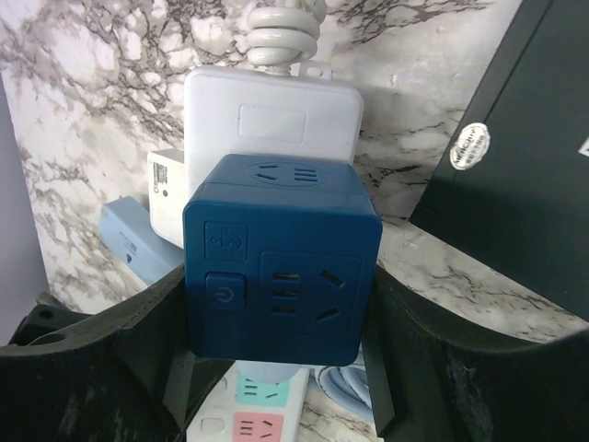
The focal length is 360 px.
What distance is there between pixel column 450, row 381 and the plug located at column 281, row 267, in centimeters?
Looks like 5.9 cm.

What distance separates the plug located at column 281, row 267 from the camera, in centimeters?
Roughly 10.9 cm.

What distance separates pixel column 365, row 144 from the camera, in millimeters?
Pixel column 365, row 144 sits about 197 mm away.

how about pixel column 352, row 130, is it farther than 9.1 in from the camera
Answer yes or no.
no

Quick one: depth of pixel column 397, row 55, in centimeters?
Roughly 17.5 cm from the viewpoint.

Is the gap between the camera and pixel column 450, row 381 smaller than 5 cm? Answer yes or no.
no

